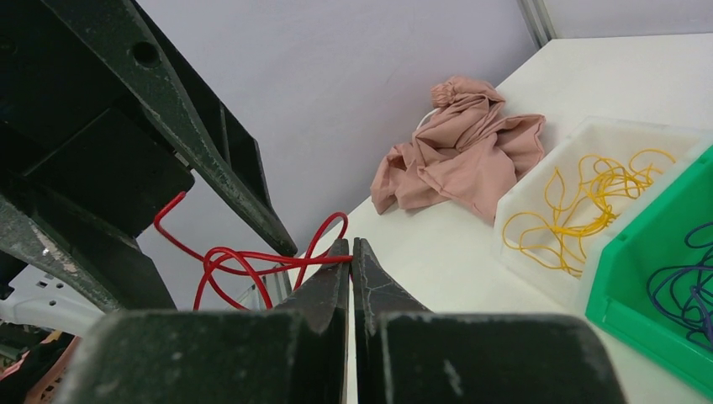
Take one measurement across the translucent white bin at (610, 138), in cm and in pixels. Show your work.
Physical span ≈ 18.7 cm
Edges: (524, 279), (644, 122)
Span in pixels = sqrt((644 - 524)^2 + (279 - 122)^2) = 198 px
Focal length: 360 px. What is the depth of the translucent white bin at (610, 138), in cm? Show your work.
Distance = focal length * physical span / span in pixels = 360 * 18.7 / 198 = 34.0 cm
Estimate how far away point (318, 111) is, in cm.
68.3
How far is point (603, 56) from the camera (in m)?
0.578
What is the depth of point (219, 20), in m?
0.581
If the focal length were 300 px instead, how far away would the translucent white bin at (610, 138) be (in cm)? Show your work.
Distance = focal length * physical span / span in pixels = 300 * 18.7 / 198 = 28.3 cm
